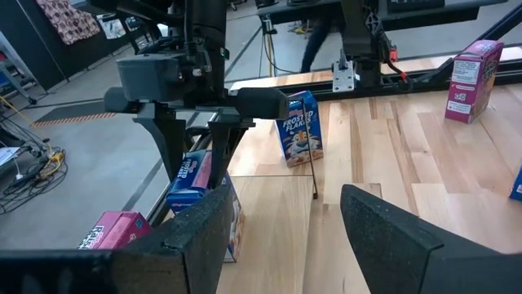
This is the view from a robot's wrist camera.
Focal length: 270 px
State the lateral offset of the pink box located at column 122, row 225 with respect to the gripper tips.
[a] right: 13.7 cm
[b] left: 13.7 cm
Answer:
[b]
sideways offset the blue cereal box located at column 189, row 187 vs gripper
[a] left: 8.2 cm
[b] right: 8.2 cm
Answer:
[a]
After going 16 cm forward, am I still short of the pink box located at column 122, row 225?
[a] Yes
[b] No
Answer:
[b]
How far must the jaws travel forward to reach the level of the blue cereal box located at column 189, row 187?
[a] 28.3 cm
[b] 13.2 cm
Answer:
[b]
For pointing straight at the pink box located at column 122, row 225, is the needed shift up or down in the camera frame?
[a] down
[b] up
Answer:
[a]
